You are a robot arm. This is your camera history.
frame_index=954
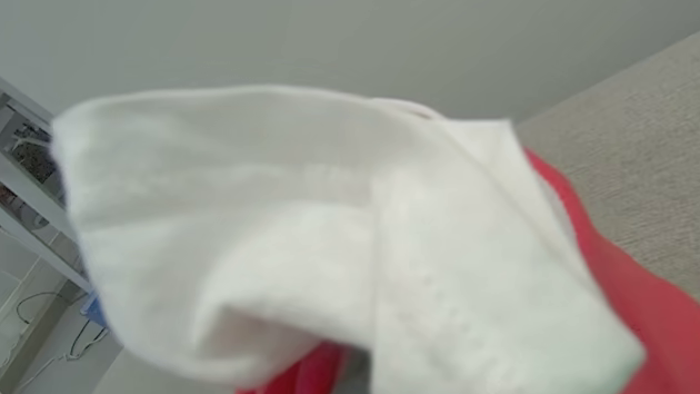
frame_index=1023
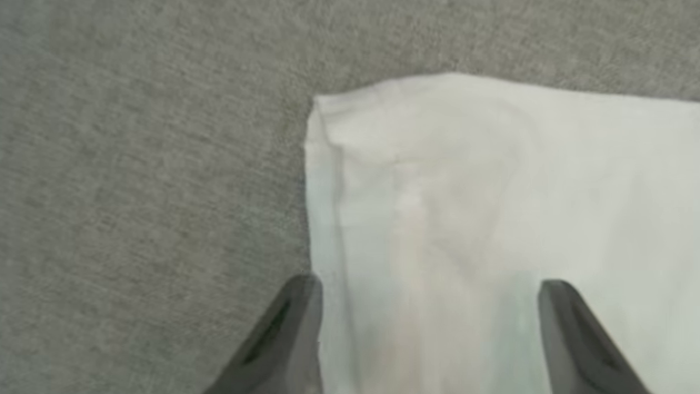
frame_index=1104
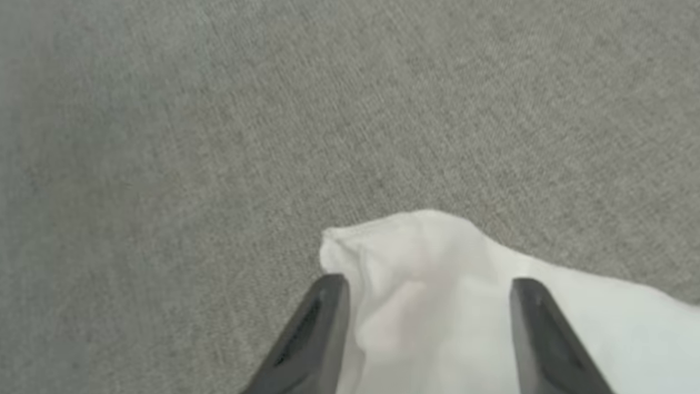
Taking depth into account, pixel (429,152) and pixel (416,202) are 1.5 cm apart.
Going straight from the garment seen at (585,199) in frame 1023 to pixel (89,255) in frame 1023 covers 10.8 cm.
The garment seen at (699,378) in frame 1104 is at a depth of 10.1 cm.
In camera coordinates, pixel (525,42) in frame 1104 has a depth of 16.0 cm.
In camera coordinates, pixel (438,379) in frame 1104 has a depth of 11.6 cm.
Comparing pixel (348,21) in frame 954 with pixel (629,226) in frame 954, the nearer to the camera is pixel (629,226) in frame 954.
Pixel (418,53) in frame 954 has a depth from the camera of 60.8 cm.
